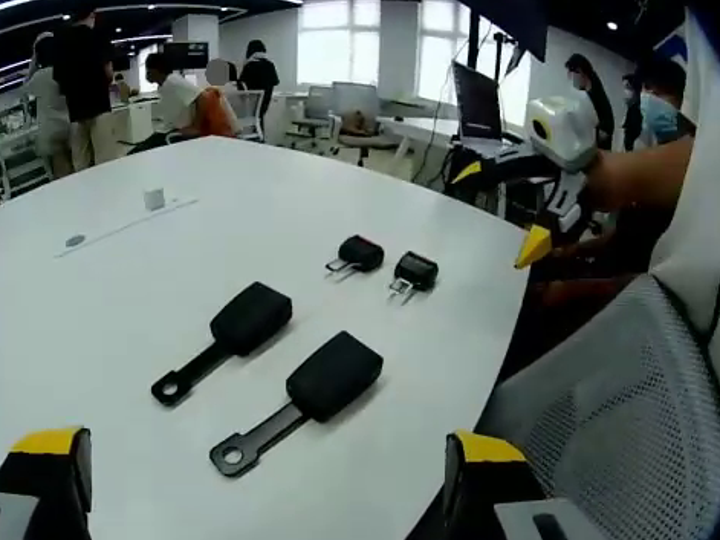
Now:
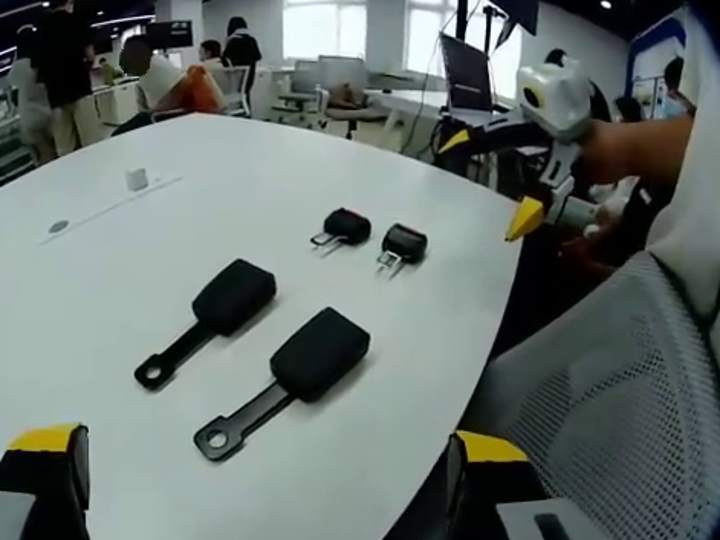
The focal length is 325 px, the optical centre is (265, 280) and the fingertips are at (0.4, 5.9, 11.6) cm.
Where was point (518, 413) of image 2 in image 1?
[526, 434]
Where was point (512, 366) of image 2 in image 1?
[519, 389]
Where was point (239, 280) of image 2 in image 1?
[257, 303]
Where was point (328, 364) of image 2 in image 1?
[342, 386]
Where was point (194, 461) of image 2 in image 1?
[209, 476]
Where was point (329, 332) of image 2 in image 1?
[344, 355]
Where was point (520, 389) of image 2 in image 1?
[527, 411]
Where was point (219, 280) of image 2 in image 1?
[237, 302]
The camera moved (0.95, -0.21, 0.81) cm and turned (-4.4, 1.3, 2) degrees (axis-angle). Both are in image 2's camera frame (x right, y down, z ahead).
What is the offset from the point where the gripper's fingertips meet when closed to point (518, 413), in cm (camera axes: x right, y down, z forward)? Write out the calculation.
Match in image 1: (526, 434)
Lens distortion: too large to triangulate
Depth ~ 19.0 cm
Right of the camera ~ 20.8 cm
Down from the camera ~ 10.9 cm
Offset = (right, down, depth) - fingertips = (20.8, 10.9, 19.0) - (0.4, 5.9, 11.6) = (20.4, 5.0, 7.4) cm
Between the fingers? no
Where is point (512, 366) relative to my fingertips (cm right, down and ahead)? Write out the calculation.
Match in image 1: (519, 389)
Lens distortion: too large to triangulate
Depth ~ 22.7 cm
Right of the camera ~ 22.6 cm
Down from the camera ~ 7.8 cm
Offset = (right, down, depth) - fingertips = (22.6, 7.8, 22.7) - (0.4, 5.9, 11.6) = (22.2, 1.9, 11.1) cm
Between the fingers? no
